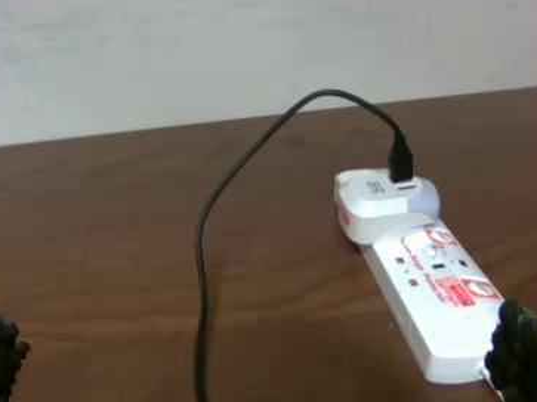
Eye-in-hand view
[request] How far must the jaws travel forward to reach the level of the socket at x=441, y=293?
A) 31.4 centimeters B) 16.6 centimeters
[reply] B) 16.6 centimeters
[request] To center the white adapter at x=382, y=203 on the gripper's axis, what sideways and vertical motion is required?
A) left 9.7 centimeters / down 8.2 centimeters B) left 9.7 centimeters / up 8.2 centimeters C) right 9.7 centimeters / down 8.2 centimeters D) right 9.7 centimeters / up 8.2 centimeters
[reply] C) right 9.7 centimeters / down 8.2 centimeters
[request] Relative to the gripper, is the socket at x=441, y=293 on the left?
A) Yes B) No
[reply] B) No
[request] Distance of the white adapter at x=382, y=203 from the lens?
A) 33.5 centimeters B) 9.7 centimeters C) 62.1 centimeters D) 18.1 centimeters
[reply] A) 33.5 centimeters
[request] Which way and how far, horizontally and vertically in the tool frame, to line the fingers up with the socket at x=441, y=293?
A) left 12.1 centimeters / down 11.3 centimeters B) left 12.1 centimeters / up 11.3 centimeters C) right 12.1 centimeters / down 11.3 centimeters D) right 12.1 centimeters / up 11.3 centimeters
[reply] C) right 12.1 centimeters / down 11.3 centimeters
